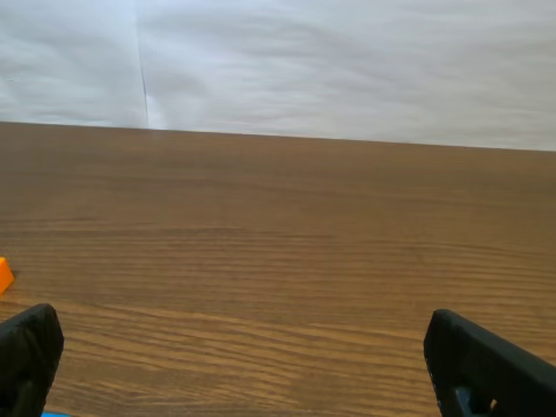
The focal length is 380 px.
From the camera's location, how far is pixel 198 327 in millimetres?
305

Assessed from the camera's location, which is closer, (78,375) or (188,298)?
(78,375)

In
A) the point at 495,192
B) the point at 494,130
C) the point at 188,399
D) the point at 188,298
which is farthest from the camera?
the point at 494,130

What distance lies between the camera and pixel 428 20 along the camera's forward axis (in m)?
0.541

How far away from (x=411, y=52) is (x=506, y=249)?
12.01 inches

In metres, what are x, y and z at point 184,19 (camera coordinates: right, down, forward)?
(-0.136, -0.276, 0.541)

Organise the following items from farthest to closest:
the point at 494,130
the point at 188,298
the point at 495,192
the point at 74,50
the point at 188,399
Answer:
the point at 494,130 > the point at 74,50 > the point at 495,192 > the point at 188,298 > the point at 188,399

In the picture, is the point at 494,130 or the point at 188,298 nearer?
the point at 188,298

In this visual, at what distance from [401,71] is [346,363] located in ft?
1.476

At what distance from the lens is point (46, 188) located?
464 millimetres

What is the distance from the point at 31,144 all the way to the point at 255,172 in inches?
14.32

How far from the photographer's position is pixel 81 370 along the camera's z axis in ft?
0.856

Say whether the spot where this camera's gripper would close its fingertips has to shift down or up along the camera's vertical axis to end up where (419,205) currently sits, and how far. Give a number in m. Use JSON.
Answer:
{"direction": "up", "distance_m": 0.035}

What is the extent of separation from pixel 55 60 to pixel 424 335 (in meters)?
0.640

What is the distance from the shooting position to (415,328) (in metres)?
0.325

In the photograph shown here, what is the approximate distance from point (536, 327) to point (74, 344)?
37.9 cm

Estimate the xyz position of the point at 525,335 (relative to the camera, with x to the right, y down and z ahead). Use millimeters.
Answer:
(202, 105, 331)

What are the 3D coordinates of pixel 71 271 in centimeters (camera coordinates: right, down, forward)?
(-19.8, 6.1, 34.4)

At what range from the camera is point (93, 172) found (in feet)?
1.659

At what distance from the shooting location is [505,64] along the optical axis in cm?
57.3

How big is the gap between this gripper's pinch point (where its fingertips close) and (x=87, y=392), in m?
0.214

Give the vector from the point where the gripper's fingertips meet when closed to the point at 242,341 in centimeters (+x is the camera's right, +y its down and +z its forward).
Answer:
(-1.9, 7.3, 19.9)

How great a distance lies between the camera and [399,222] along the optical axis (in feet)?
1.495

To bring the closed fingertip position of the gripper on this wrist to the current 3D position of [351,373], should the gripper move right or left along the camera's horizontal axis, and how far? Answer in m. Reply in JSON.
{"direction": "right", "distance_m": 0.063}

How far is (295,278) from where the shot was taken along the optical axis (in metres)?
0.363

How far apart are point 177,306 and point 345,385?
0.148 meters

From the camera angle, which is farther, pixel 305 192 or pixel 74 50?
pixel 74 50
